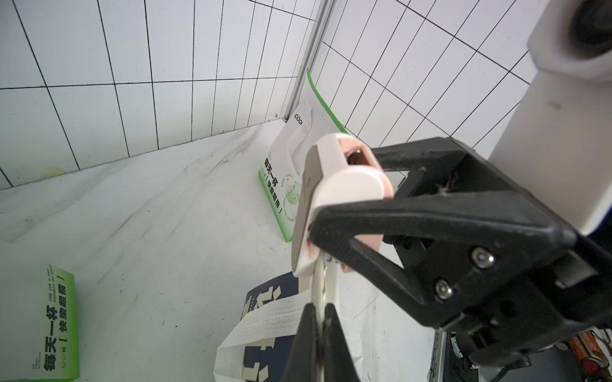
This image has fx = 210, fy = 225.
Query: Estimate the camera's range to the point at (456, 325).
A) 1.2 inches
B) 3.8 inches
C) 2.1 inches
Result: B
Query: In this picture, how far from the camera is the point at (553, 30)?
A) 3.0 inches
B) 1.2 inches
C) 1.9 inches
D) 4.7 inches
Result: A
Query: Looking at this photo, is the point at (343, 226) farther from the camera than the point at (158, 252)?
A) Yes
B) No
Result: B
Query: Between the point at (530, 121) and the point at (144, 354), which is further from where the shot was taken?
A) the point at (530, 121)
B) the point at (144, 354)
Result: B
Query: What's the camera's distance to the point at (550, 51)?
A) 9.9 inches
B) 17.8 inches
C) 5.5 inches
D) 3.1 inches
Result: D
Query: Give an estimate of the distance between the point at (144, 354) and the point at (343, 226).
A) 13.7 inches
B) 7.4 inches
C) 4.0 inches
D) 25.3 inches
Result: A
